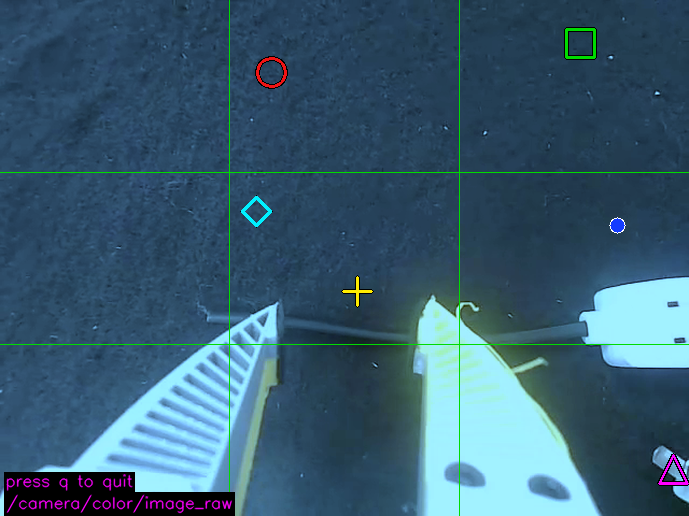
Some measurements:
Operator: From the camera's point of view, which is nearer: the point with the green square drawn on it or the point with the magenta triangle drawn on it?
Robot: The point with the magenta triangle drawn on it
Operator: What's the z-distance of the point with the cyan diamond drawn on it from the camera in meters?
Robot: 0.174 m
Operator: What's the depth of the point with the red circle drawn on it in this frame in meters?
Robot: 0.187 m
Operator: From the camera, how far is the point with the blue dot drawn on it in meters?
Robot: 0.183 m
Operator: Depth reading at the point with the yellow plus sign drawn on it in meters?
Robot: 0.171 m
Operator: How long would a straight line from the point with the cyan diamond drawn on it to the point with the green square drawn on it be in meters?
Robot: 0.149 m
